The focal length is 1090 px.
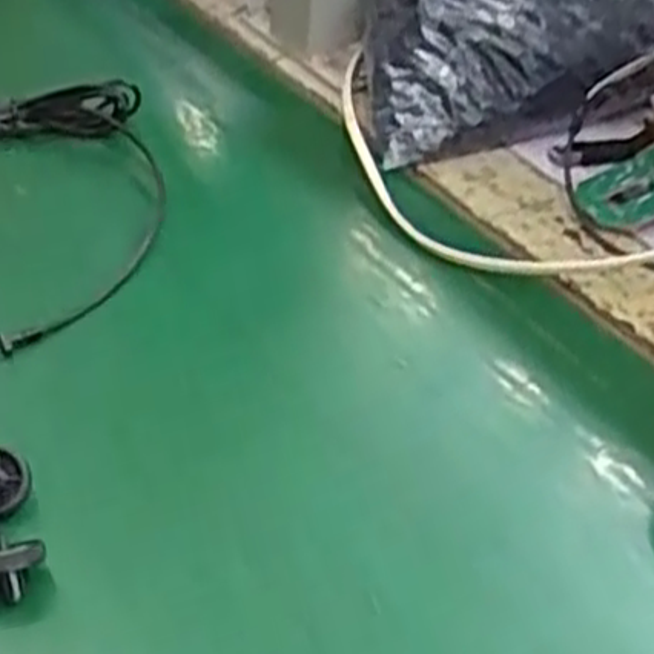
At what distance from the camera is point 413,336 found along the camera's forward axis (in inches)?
16.77

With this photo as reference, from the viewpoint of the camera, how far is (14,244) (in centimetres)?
53.3

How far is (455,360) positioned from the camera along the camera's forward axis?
41.0 centimetres

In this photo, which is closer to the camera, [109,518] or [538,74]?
[109,518]

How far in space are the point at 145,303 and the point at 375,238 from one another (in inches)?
4.08

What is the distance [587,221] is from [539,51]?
89 millimetres

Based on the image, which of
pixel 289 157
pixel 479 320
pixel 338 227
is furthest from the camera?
pixel 289 157

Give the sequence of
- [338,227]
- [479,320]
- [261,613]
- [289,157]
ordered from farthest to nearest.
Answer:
[289,157]
[338,227]
[479,320]
[261,613]

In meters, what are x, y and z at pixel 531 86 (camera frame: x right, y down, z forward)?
(0.095, -0.112, 0.527)

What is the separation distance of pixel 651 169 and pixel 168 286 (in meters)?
0.23

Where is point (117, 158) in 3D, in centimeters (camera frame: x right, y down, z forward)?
(-10.0, -8.0, 51.9)

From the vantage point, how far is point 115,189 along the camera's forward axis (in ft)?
1.73

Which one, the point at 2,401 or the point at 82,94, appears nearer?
the point at 2,401

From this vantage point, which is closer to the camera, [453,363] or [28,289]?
[453,363]

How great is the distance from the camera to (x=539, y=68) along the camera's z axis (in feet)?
1.72

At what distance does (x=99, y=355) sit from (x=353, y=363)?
0.325ft

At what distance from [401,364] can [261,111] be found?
22.2cm

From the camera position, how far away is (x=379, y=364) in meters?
0.42

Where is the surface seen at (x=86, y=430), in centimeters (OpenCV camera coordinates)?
(-9.1, 3.9, 40.6)

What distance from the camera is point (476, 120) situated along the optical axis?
52.3cm

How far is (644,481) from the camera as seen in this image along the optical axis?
1.218ft

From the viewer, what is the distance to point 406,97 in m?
0.52

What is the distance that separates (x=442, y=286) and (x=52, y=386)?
16.4 cm
